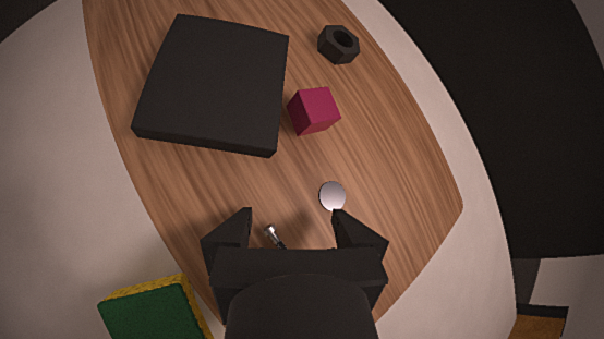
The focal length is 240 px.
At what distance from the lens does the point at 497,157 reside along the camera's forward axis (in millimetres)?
470

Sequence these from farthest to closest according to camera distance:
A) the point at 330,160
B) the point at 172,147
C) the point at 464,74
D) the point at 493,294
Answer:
the point at 464,74, the point at 493,294, the point at 330,160, the point at 172,147

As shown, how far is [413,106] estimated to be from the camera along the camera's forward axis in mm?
260

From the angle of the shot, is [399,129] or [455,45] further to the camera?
[455,45]

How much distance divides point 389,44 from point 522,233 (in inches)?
26.85

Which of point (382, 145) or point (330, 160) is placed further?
point (382, 145)

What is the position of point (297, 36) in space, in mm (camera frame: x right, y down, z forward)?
(-3, -135, 214)

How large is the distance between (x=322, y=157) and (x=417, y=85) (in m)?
0.190

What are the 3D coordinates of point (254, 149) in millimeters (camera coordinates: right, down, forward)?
(-32, -13, 156)

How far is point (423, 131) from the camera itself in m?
0.257

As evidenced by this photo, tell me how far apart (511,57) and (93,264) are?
2.314ft

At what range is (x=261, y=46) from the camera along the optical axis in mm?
170

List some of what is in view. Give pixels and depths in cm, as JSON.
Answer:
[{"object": "nut", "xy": [336, 50], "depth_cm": 20.6}, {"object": "bolt", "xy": [273, 235], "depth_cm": 15.6}, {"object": "coin", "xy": [331, 195], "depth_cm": 18.7}, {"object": "sponge", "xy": [160, 327], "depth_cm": 9.2}, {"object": "block", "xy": [313, 110], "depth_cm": 16.6}, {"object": "box", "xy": [215, 87], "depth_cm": 14.8}]

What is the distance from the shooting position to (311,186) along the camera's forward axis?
18.4 centimetres

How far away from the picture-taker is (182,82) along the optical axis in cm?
14.0

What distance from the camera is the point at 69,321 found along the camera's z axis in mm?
85

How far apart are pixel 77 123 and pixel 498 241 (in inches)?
23.05

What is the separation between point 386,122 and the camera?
0.763ft
